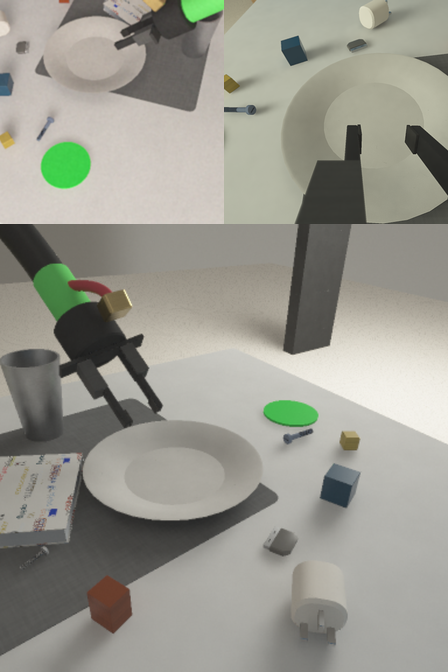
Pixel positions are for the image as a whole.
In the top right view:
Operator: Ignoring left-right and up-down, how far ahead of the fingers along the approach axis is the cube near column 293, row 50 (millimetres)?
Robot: 187
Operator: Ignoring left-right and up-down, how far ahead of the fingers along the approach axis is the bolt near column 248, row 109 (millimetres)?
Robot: 113
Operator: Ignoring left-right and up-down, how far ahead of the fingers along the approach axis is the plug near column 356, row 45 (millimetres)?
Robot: 206
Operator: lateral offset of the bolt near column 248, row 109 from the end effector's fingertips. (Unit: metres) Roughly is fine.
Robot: left by 0.17
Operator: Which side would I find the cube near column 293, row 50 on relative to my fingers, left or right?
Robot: left
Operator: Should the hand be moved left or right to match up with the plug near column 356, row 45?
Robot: left
